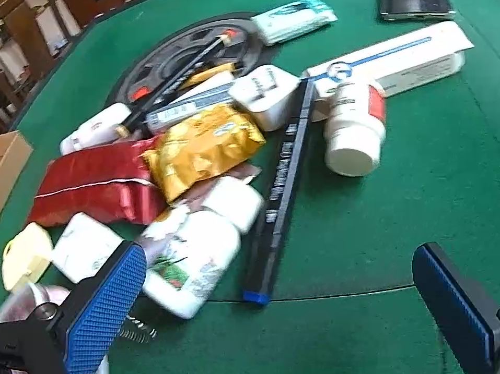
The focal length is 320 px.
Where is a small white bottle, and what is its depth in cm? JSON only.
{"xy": [204, 245], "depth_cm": 15.7}
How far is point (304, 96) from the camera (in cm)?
21.5
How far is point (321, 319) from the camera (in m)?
0.14
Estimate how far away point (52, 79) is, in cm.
54.9
